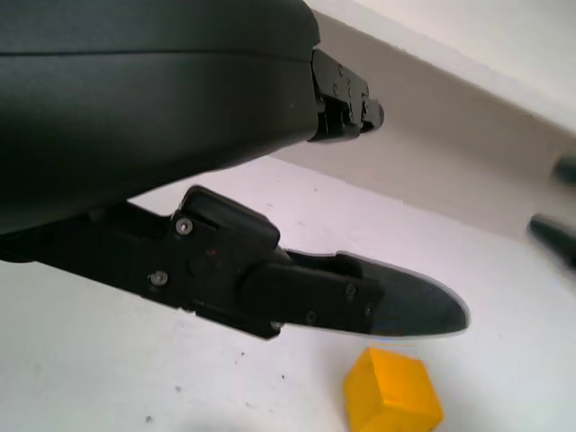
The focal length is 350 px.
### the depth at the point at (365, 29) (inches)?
19.9

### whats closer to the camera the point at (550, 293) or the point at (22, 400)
point at (22, 400)

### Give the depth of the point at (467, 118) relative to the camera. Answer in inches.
23.0

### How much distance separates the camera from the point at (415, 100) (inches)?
22.0

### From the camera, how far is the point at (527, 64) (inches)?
23.4

